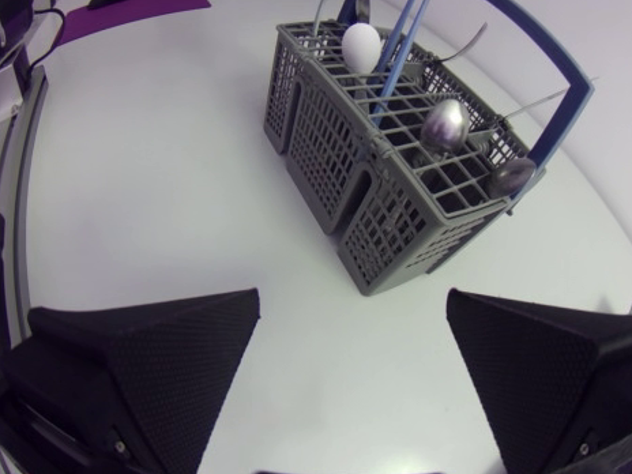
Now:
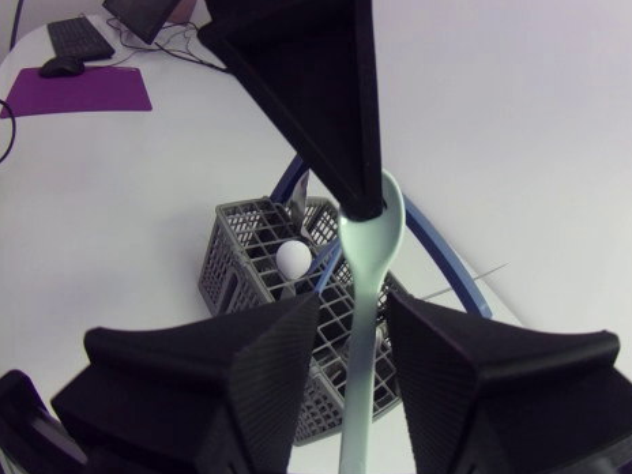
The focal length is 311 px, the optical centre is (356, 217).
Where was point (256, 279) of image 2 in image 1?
[320, 71]
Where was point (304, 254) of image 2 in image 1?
[373, 38]
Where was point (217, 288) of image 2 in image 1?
[281, 115]
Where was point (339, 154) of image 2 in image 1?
moved
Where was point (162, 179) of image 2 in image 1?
[226, 50]
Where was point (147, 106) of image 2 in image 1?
[206, 5]
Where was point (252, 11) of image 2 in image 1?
moved
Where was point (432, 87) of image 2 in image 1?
out of view
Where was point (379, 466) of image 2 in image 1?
hidden
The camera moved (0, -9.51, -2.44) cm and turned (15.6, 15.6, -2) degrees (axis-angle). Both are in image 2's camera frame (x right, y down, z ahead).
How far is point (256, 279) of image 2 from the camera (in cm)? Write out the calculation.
Match in image 1: (320, 71)
Lens distortion: too large to triangulate
Depth ~ 22.6 cm
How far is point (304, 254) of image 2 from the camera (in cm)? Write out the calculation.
Match in image 1: (373, 38)
Lens distortion: too large to triangulate
Depth ~ 22.8 cm
